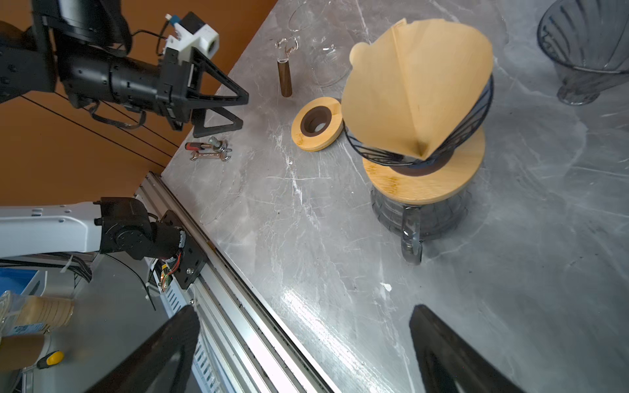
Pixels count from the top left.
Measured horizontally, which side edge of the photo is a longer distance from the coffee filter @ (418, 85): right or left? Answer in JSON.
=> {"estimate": "left"}
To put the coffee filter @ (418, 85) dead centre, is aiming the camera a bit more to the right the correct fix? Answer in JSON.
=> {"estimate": "yes"}
